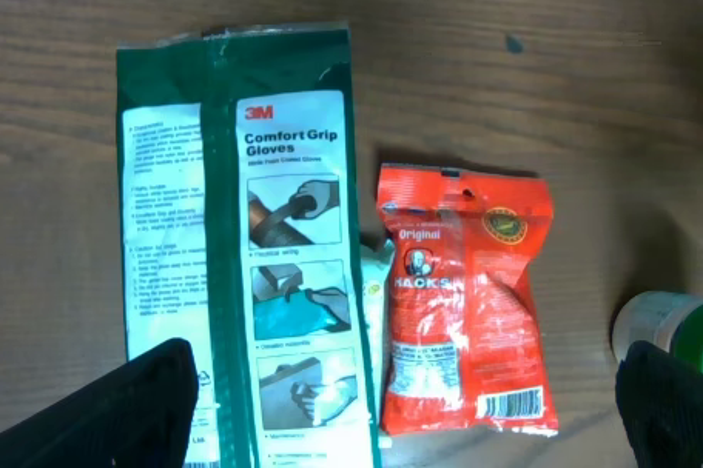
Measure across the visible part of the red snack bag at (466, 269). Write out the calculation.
True size ≈ 15.3 cm
Endpoints: (464, 171), (470, 425)
Size in the image = √((470 − 464)² + (425 − 171)²) = 254 px
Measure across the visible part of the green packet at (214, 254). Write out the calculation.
True size ≈ 13.1 cm
Endpoints: (124, 263), (357, 242)
Size in the image = √((357 − 124)² + (263 − 242)²) = 234 px
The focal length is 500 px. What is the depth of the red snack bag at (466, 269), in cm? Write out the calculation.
Distance = focal length × true size ÷ size in the image = 500 × 15.3 ÷ 254 = 30.1 cm
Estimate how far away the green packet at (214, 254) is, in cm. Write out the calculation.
Distance = focal length × true size ÷ size in the image = 500 × 13.1 ÷ 234 = 28.0 cm
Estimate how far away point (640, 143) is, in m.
0.366
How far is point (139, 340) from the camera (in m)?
0.272
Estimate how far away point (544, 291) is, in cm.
34.1
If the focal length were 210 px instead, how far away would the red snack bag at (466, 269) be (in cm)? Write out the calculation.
Distance = focal length × true size ÷ size in the image = 210 × 15.3 ÷ 254 = 12.6 cm
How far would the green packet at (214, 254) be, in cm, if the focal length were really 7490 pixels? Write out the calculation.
Distance = focal length × true size ÷ size in the image = 7490 × 13.1 ÷ 234 = 419.3 cm
